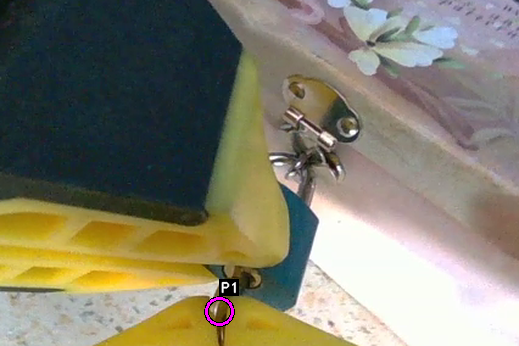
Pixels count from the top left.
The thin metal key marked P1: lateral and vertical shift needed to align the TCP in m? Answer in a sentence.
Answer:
To point right at the thin metal key marked P1, I need to shift 0.001 meters left and 0.009 meters up.
